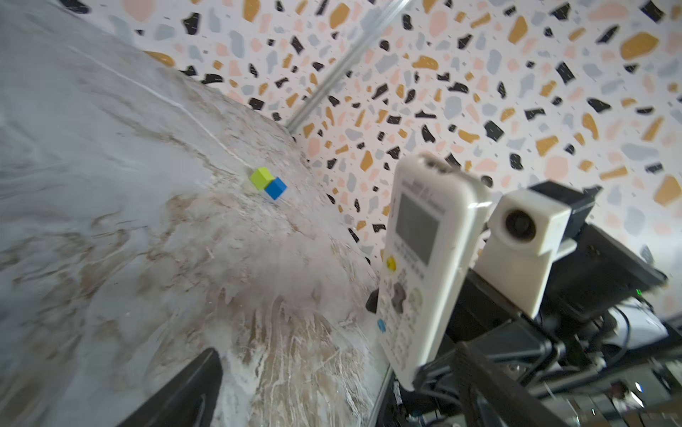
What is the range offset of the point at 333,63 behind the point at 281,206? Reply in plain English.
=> The point at 333,63 is farther from the camera than the point at 281,206 by 10.1 inches.
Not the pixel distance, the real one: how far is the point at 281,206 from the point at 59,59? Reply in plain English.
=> The vector from the point at 281,206 to the point at 59,59 has a length of 13.8 inches.
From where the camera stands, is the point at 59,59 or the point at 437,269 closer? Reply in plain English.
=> Between the point at 437,269 and the point at 59,59, the nearer to the camera turns out to be the point at 437,269.
